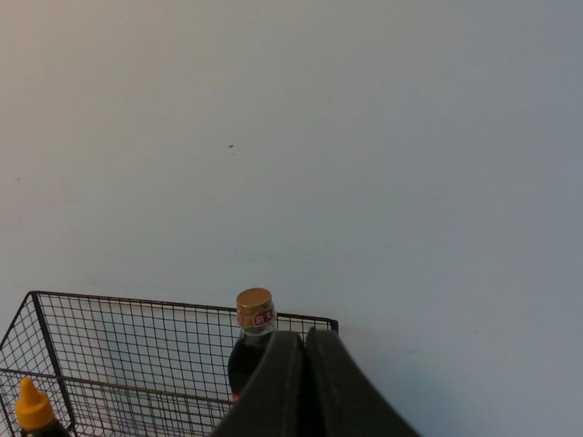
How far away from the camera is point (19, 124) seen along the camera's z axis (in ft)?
1.961

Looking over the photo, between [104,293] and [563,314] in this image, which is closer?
[563,314]

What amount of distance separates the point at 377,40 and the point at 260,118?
5.16 inches

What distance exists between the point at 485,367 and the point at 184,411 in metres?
0.370

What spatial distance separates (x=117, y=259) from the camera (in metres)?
0.647

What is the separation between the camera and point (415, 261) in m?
0.557

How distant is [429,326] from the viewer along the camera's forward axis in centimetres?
58.3

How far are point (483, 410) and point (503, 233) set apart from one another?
21.6cm

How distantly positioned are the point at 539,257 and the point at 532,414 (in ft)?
0.625

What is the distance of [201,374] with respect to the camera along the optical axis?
2.283 feet

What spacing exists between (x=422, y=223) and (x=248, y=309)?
190 mm

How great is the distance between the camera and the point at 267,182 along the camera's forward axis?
563 millimetres

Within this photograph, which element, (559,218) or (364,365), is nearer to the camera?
(559,218)

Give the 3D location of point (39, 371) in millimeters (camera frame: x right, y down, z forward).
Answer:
(-336, 205, 732)

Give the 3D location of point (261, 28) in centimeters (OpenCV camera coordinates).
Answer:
(-2.7, -17.1, 50.0)

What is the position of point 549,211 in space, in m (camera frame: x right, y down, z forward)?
(0.234, -0.006, 0.504)

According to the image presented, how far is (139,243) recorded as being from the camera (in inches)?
24.84

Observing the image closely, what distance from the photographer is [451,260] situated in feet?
1.792

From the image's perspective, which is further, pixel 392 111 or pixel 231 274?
pixel 231 274

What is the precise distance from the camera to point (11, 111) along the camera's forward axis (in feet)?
1.946

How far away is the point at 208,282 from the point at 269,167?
0.164 metres
